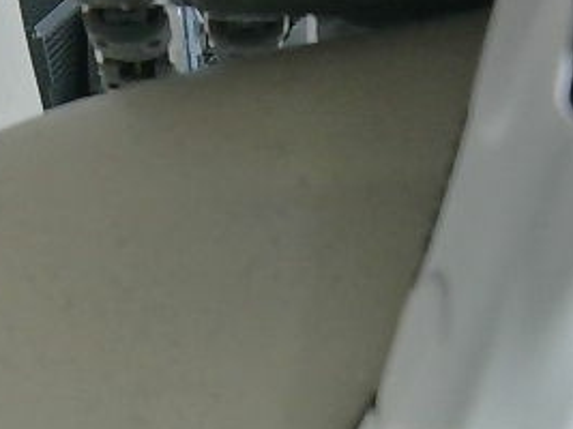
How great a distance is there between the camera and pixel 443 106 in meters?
0.113

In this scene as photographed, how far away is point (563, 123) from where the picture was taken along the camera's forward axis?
0.274 feet

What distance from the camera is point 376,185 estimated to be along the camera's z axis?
0.370ft

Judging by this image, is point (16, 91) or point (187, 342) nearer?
point (187, 342)

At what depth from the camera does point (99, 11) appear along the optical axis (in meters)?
0.164

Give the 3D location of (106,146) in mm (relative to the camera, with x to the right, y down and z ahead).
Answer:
(-24, -9, 131)

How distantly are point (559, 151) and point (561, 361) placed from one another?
0.020 meters

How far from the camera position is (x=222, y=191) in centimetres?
12.0

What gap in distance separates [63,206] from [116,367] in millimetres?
23

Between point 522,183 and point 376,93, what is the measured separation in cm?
3.4

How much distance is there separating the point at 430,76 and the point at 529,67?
0.102ft

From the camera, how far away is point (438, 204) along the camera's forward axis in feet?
0.361

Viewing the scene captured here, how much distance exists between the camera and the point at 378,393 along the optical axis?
4.51 inches

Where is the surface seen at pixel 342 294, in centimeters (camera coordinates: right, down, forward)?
(0.6, 0.9, 11.4)

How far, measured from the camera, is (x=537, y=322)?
0.090 meters

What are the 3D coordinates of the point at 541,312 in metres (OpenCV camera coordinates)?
(0.023, 0.009, 0.089)

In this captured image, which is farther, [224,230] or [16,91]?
[16,91]

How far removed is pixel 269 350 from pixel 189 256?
0.015 metres

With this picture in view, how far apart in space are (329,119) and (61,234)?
0.038 meters

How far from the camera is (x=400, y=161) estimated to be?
0.369ft
